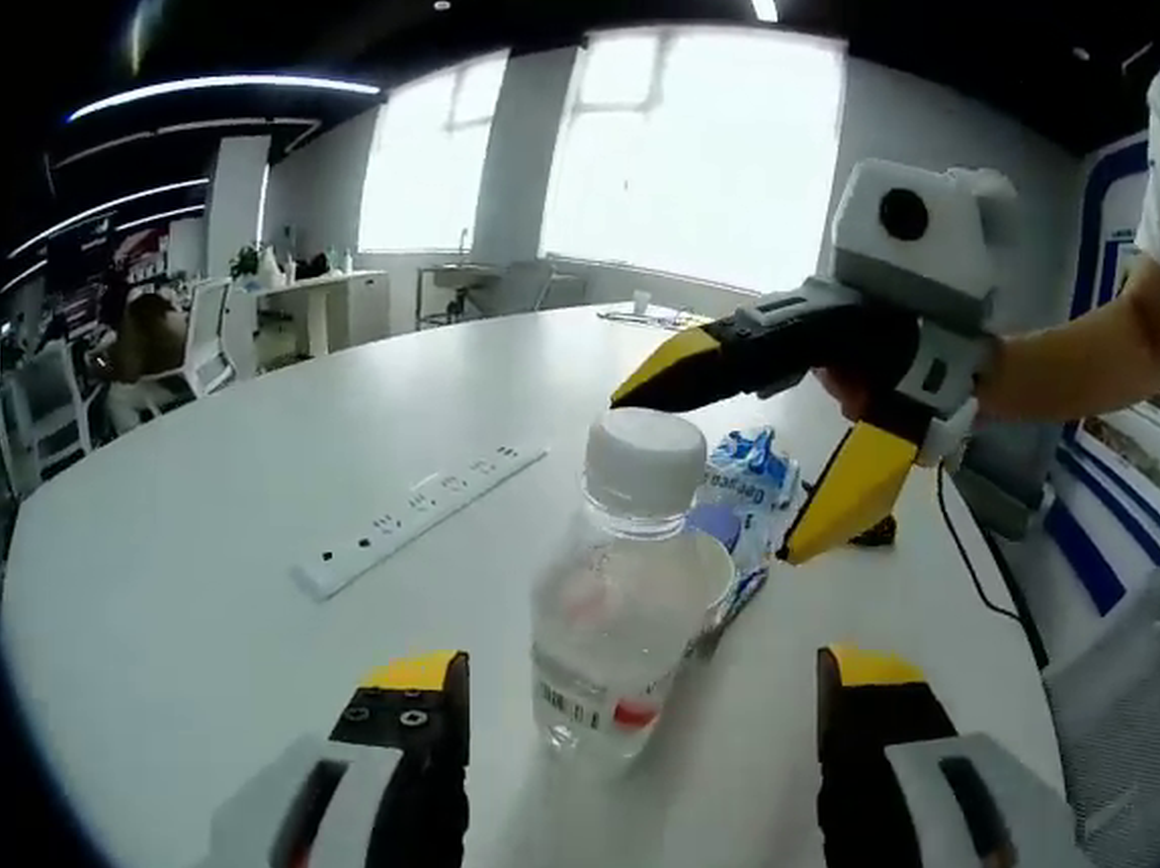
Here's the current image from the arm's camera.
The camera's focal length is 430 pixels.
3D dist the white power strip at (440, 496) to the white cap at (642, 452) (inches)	12.5
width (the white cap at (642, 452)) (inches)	1.2
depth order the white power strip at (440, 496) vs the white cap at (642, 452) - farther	white power strip
